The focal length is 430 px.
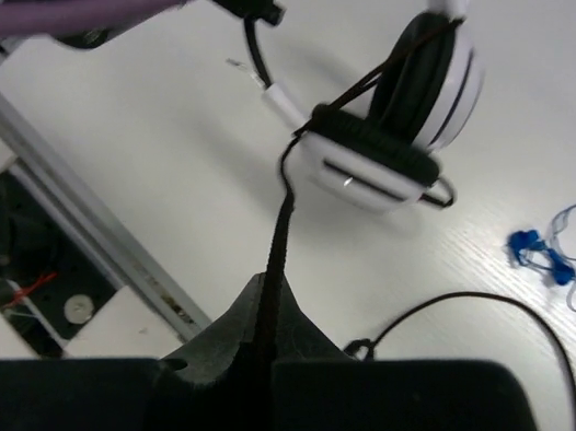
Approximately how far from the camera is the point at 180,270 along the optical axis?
425mm

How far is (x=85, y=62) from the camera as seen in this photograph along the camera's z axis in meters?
0.499

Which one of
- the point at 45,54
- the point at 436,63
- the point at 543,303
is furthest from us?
the point at 45,54

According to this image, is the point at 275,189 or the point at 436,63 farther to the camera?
the point at 275,189

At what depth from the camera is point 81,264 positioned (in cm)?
43.9

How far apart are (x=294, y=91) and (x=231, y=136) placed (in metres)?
0.079

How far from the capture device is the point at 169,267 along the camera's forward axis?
428mm

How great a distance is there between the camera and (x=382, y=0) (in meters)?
0.459

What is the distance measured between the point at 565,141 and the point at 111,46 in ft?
1.597

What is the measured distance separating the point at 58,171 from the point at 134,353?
0.219 m

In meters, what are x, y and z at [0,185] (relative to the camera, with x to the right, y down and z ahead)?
(-0.243, -0.025, 0.361)

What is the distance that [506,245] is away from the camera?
38.3 cm

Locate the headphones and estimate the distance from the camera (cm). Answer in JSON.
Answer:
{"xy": [398, 114], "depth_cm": 27.4}

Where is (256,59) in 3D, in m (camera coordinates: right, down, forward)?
(-0.021, -0.102, 0.285)

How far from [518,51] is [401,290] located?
0.852ft

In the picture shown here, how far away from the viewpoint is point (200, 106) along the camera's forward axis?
1.519 ft

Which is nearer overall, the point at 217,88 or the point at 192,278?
the point at 192,278

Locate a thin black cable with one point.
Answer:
(469, 294)

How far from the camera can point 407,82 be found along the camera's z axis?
0.269 metres
